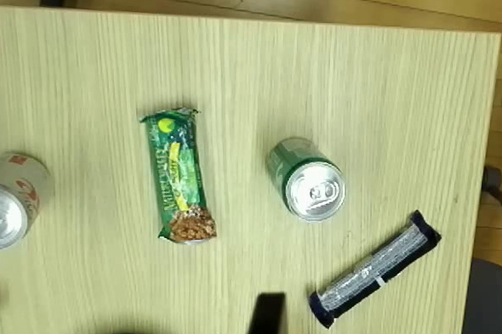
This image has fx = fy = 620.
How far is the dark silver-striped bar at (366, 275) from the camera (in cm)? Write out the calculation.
Actual size ≈ 15.8 cm
Endpoints: (315, 316), (429, 226)
Size in the image = sqrt((429 - 315)^2 + (316 - 226)^2) = 145 px
Distance from the camera = focal length * actual size / size in the image = 620 * 15.8 / 145 = 67.6 cm
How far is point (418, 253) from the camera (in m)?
0.681
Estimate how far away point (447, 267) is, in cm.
71.2
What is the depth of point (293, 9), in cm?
115.2
